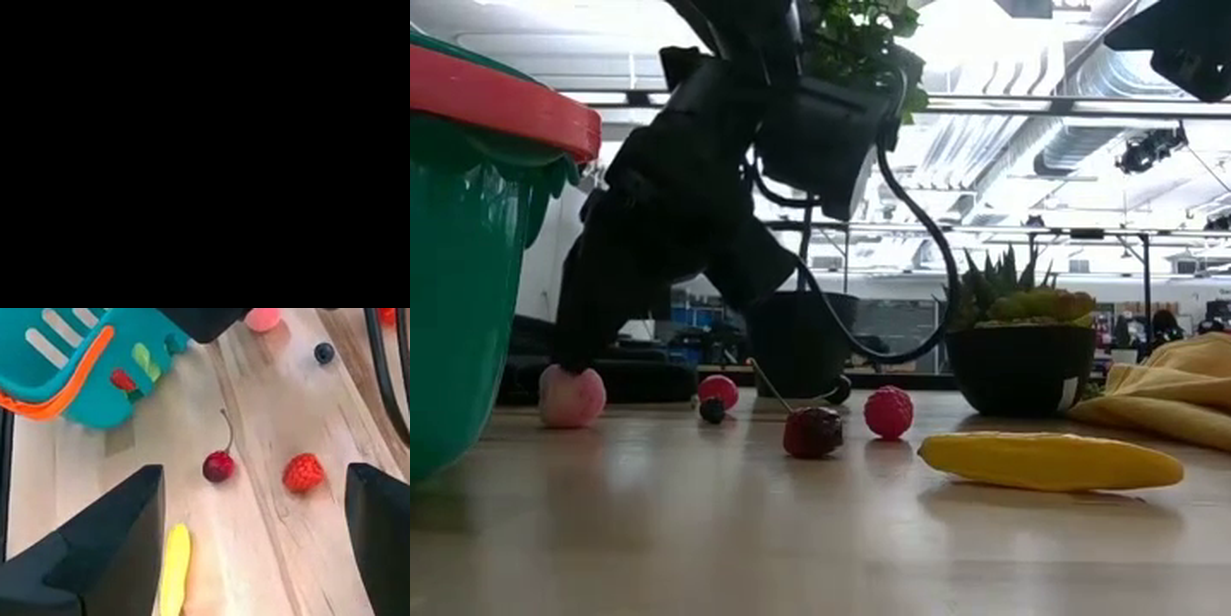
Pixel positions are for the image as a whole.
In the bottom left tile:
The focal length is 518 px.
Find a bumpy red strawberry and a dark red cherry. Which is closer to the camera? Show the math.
Bumpy red strawberry: at (302, 474), depth ≈ 33.9 cm
Dark red cherry: at (219, 468), depth ≈ 37.3 cm
Depths: 33.9 < 37.3
Answer: bumpy red strawberry
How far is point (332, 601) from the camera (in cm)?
30.2
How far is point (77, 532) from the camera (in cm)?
7.4
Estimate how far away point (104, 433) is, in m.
0.460
